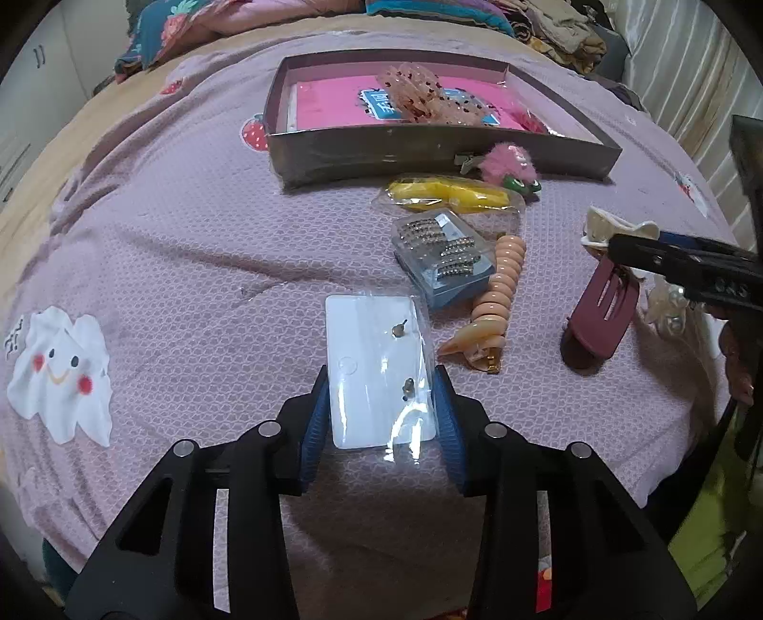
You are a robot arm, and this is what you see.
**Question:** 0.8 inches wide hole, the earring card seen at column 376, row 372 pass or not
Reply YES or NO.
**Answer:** NO

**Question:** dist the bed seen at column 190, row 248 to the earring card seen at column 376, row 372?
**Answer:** roughly 5.0 inches

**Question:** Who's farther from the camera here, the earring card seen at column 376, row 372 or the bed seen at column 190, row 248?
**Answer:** the bed

